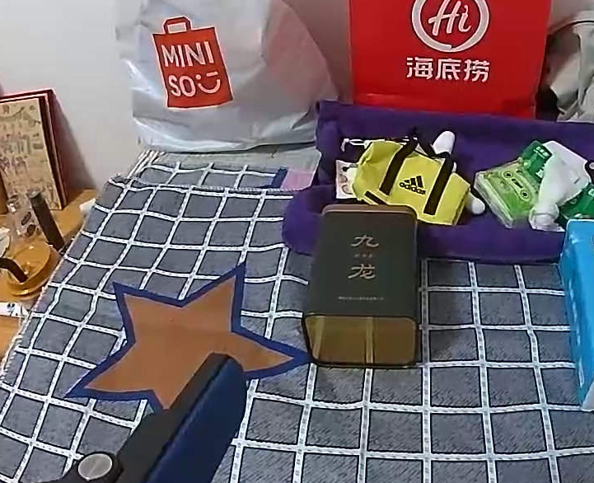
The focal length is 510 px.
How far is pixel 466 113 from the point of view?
1.856 ft

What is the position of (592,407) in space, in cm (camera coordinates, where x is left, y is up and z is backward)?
(-20.5, -12.4, -30.5)

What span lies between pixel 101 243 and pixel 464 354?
1.234 feet

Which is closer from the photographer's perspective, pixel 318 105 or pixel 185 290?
pixel 185 290

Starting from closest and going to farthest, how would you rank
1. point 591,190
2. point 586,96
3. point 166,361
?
1. point 166,361
2. point 591,190
3. point 586,96

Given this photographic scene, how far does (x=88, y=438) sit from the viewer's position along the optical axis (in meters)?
0.346

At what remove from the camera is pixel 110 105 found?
0.815m

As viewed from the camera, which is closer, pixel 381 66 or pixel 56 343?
pixel 56 343

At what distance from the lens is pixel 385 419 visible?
338mm

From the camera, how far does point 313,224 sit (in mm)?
454

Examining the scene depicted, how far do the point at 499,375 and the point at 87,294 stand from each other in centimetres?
36.9

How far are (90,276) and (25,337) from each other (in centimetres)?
9.1

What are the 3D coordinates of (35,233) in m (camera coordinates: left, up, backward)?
(0.453, 0.009, -0.782)

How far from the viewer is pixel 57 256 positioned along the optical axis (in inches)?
23.13

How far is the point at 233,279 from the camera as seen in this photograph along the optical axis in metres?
0.459

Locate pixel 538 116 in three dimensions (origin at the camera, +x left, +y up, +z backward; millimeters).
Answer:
(-314, 168, -602)

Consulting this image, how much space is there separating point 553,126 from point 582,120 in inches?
1.75

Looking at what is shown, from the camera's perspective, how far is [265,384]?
14.70 inches

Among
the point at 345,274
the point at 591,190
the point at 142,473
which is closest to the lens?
the point at 142,473

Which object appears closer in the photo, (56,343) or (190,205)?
(56,343)

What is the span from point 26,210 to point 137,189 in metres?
0.343

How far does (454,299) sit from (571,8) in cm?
45.5

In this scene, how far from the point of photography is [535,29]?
1.585 feet
